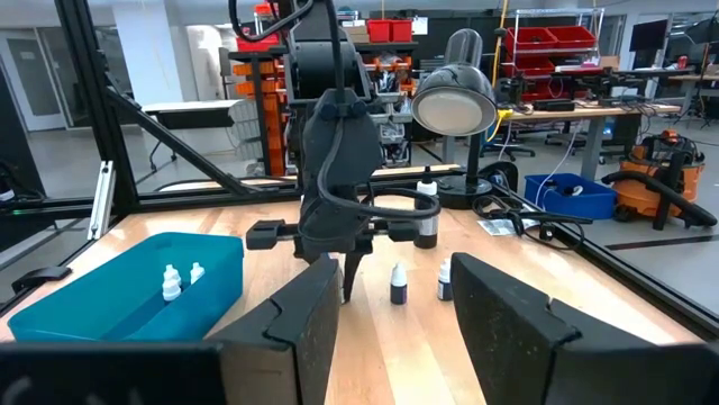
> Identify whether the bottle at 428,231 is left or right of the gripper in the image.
right
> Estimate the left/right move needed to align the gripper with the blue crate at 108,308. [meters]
0.282 m left
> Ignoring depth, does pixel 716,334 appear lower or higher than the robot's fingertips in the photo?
lower
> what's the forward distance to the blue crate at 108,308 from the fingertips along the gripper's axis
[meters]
roughly 0.225 m
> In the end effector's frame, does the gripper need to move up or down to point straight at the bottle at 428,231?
down
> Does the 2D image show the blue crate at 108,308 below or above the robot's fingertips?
below
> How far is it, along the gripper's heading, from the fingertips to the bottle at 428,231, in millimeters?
roughly 387 mm
